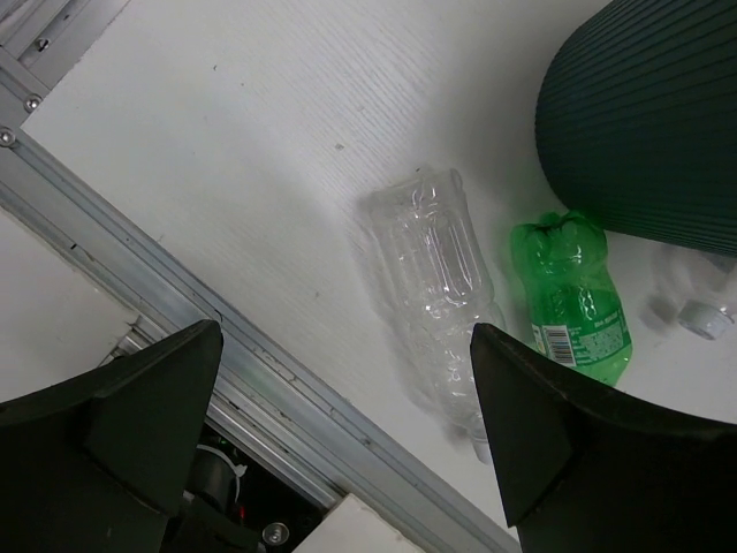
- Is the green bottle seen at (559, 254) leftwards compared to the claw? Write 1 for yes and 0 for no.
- 0
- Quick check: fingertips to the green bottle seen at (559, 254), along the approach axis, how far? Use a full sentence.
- Looking down the gripper's axis, the fingertips are behind the green bottle seen at (559, 254) by 0.116 m.
